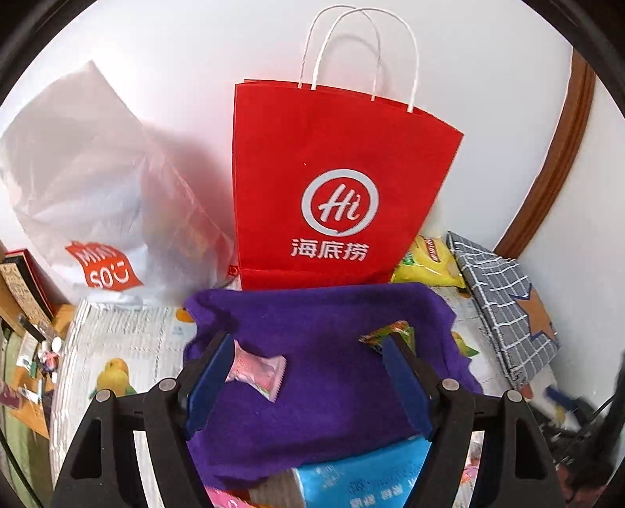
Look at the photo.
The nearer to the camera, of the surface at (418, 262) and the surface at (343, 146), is the surface at (343, 146).
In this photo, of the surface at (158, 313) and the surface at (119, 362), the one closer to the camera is the surface at (119, 362).
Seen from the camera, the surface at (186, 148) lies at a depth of 27.6 centimetres.
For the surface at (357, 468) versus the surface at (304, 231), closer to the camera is the surface at (357, 468).
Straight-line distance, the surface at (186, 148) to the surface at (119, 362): 29.8 centimetres.
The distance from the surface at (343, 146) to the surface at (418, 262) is 25.8 centimetres.
